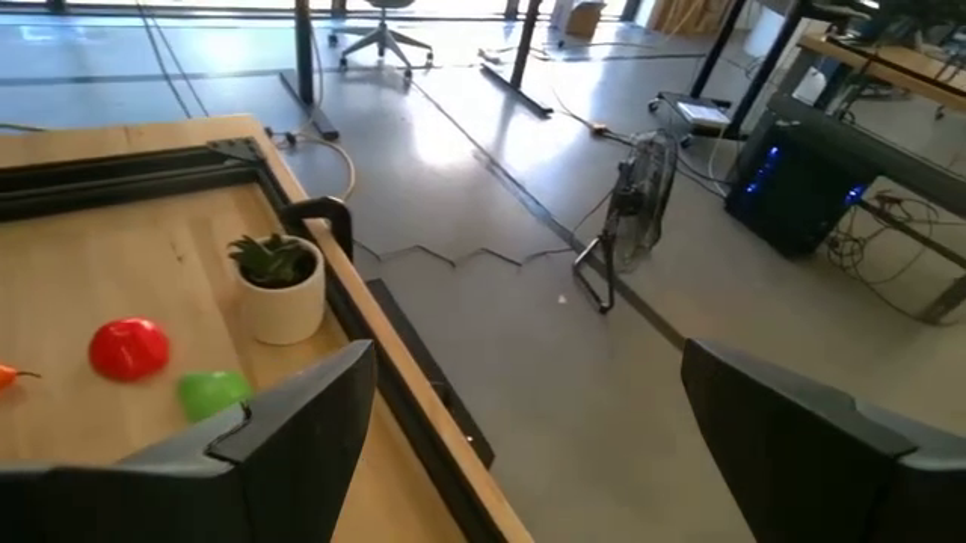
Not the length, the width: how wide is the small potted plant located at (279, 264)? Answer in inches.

Around 2.6 inches across.

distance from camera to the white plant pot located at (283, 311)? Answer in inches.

Somewhere near 17.0 inches.

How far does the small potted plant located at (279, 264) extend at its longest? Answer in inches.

It comes to about 4.0 inches.

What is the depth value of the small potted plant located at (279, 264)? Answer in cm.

The small potted plant located at (279, 264) sits about 43.3 centimeters away.

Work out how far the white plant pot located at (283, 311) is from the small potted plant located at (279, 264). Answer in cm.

Close to 4.2 centimeters.

